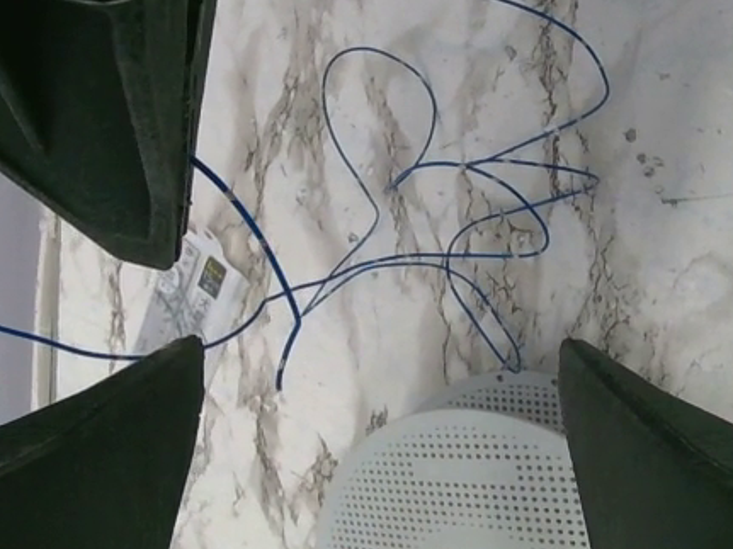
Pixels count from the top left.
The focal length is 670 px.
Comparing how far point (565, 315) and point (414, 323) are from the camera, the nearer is point (565, 315).
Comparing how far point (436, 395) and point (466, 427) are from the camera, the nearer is point (466, 427).
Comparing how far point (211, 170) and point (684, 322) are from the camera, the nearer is point (684, 322).
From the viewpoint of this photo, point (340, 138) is 39.0 cm away.
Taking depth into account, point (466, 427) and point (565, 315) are 8.1 cm apart.
